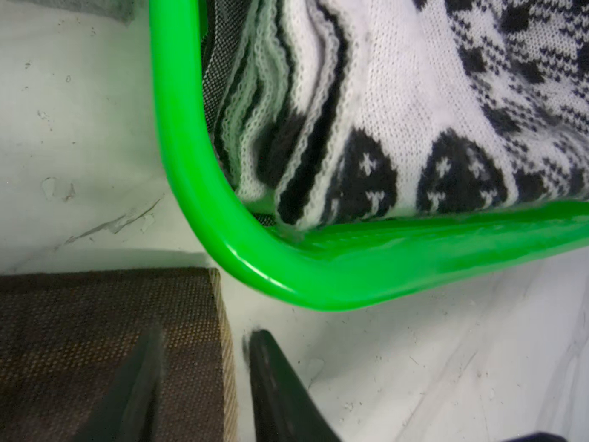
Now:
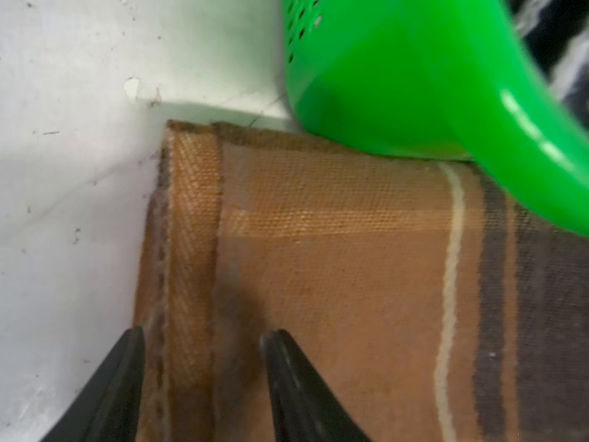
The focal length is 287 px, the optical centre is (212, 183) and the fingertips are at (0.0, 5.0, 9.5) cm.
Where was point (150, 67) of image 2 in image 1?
[65, 168]
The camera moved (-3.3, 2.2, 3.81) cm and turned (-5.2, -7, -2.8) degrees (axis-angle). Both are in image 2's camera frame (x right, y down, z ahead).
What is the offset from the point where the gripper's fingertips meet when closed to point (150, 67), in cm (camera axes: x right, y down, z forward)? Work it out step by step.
Same point in image 1: (65, 168)
Lens distortion: small, but non-square pixels can throw off triangulation
Depth by eye ≈ 12.8 cm
Right of the camera ≈ -2.8 cm
Down from the camera ≈ -4.8 cm
From the fingertips = (right, down, depth) - fingertips = (-2.8, -4.8, 12.8) - (0.0, 5.0, 9.5) = (-2.8, -9.8, 3.3) cm
Between the fingers? no
